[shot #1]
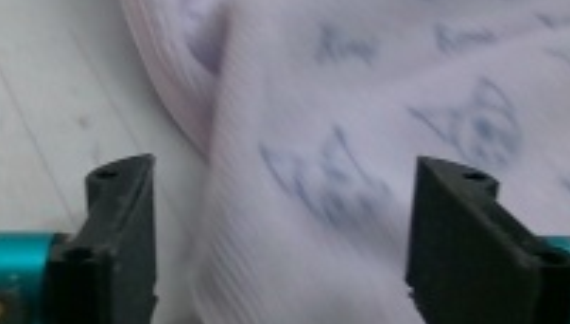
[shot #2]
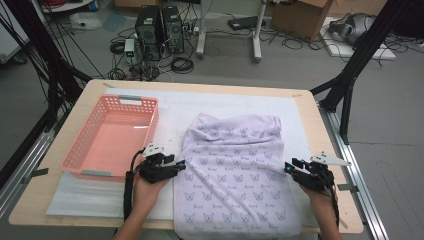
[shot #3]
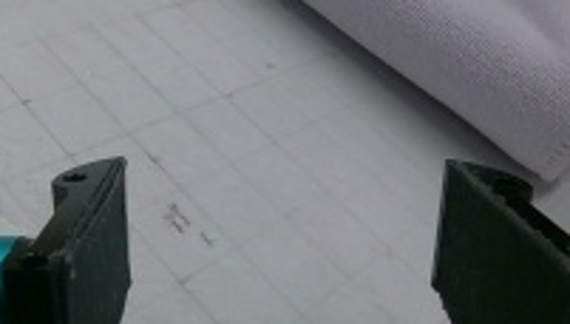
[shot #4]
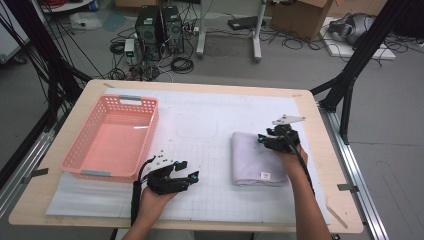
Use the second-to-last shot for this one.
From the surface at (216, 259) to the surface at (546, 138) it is 11.2 centimetres.
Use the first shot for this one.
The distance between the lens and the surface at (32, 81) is 13.2 centimetres.
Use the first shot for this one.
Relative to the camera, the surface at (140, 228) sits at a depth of 8.3 centimetres.
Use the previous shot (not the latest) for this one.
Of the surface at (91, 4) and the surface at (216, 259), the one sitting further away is the surface at (91, 4).
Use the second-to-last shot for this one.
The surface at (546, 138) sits 19.9 centimetres from the camera.
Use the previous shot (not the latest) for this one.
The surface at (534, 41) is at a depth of 20.8 centimetres.
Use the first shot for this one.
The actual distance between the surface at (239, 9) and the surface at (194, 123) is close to 2.7 centimetres.
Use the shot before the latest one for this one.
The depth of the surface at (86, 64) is 18.7 centimetres.
